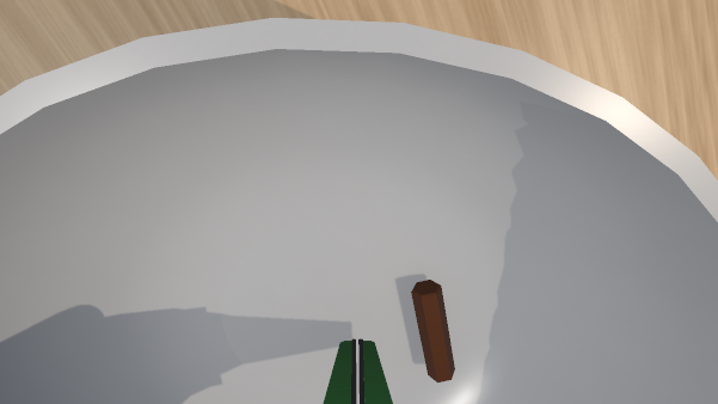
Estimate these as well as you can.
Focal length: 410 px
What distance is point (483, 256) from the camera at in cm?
Around 10.9cm.
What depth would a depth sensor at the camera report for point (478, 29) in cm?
Around 9.5cm.
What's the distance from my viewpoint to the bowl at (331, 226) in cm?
Around 10.7cm.
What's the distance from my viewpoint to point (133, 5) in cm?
Around 8.9cm.
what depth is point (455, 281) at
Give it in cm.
Around 11.5cm.
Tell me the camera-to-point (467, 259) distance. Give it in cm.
Around 11.2cm.
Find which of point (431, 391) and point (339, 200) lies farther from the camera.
Point (431, 391).
